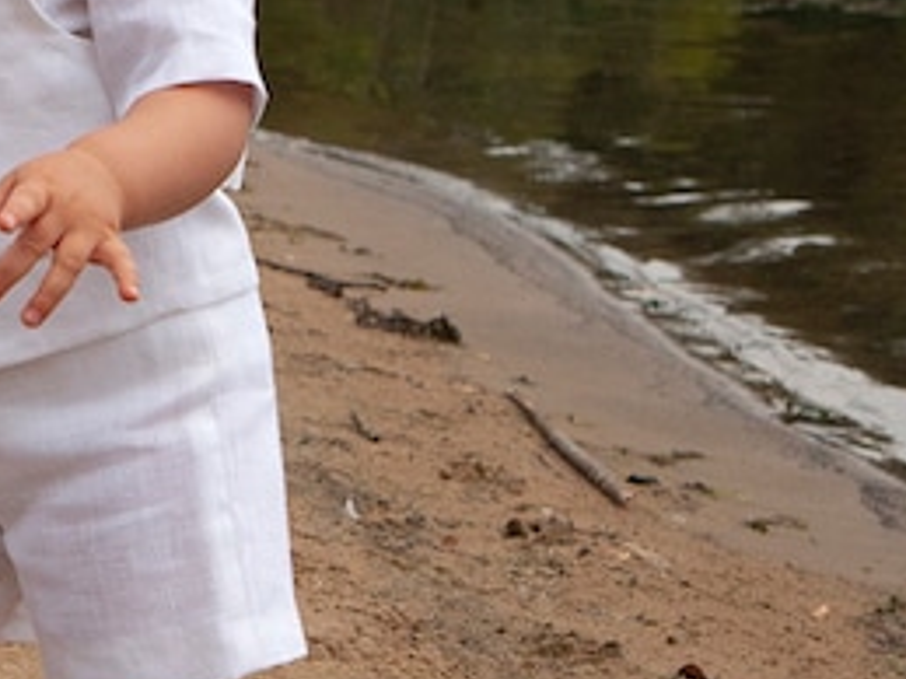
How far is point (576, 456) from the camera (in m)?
6.029
